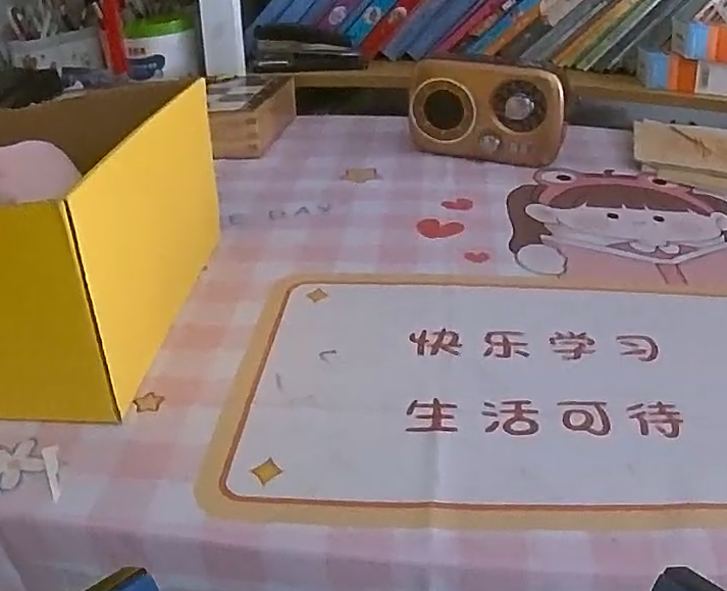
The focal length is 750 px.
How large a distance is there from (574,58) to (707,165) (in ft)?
0.823

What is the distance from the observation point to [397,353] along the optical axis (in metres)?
0.409

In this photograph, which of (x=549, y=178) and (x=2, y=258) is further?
(x=549, y=178)

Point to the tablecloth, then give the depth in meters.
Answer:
(531,561), 0.279 meters

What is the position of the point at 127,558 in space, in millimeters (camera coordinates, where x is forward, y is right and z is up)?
(306, -104, -112)

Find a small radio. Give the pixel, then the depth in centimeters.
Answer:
(486, 110), 64.4 centimeters

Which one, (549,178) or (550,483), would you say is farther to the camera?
(549,178)

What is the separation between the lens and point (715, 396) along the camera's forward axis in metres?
0.364

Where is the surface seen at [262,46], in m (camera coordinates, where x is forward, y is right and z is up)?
(0.841, -0.116, 0.287)

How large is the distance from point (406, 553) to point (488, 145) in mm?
446

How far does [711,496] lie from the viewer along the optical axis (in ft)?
0.996

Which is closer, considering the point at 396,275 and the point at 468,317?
the point at 468,317

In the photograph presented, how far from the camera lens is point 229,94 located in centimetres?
72.9

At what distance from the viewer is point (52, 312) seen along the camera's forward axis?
0.330m

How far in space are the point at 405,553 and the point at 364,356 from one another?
13.9 cm

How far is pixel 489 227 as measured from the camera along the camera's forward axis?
1.804ft

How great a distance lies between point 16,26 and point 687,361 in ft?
3.162

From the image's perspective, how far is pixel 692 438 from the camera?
338 millimetres

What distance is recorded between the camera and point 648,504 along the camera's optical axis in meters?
0.302
